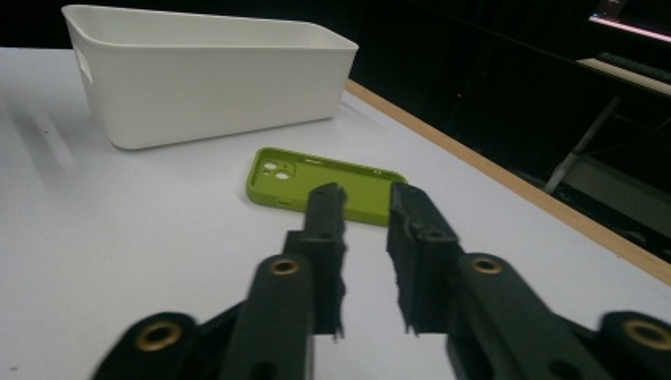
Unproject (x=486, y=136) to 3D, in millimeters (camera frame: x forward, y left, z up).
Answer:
(1974, -874, 304)

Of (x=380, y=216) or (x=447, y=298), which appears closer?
(x=447, y=298)

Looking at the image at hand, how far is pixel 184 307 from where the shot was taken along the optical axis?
201mm

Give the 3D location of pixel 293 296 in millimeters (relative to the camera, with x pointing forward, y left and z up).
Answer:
(62, 7, -19)

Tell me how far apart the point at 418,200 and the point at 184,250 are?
7.54 inches

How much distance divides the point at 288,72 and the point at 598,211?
1.97 m

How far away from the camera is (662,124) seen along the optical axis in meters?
1.40

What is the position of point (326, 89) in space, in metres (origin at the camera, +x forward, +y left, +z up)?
(0.411, 0.010, 0.120)

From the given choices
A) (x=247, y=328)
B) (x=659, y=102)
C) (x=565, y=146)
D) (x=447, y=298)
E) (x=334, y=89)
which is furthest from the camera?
(x=565, y=146)

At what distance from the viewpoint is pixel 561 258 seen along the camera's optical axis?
32.8cm

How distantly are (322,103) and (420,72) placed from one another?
126.2 centimetres

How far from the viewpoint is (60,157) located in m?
0.28

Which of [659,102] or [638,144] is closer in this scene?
[659,102]

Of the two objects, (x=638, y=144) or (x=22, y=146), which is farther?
(x=638, y=144)

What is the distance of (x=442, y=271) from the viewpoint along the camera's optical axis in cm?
7.7

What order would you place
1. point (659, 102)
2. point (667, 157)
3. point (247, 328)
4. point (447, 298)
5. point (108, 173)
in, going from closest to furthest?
point (247, 328) < point (447, 298) < point (108, 173) < point (659, 102) < point (667, 157)

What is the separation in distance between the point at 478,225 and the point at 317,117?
0.23 meters

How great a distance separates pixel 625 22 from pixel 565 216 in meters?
1.32

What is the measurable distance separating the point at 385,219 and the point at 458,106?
143.6cm

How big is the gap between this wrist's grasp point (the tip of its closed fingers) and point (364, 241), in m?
0.18

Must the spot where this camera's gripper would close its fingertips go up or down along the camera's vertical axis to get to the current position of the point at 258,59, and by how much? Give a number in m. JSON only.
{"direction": "up", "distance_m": 0.130}

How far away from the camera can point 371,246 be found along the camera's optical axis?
281 mm

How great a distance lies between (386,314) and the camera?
23.1 centimetres

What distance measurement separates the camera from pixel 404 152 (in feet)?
1.41

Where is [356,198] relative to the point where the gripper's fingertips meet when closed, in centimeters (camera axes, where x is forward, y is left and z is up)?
(21.2, -1.2, -0.2)

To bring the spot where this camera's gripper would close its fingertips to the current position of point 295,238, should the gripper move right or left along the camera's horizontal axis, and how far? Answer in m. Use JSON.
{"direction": "left", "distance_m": 0.018}

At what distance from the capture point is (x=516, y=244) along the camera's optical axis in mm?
329
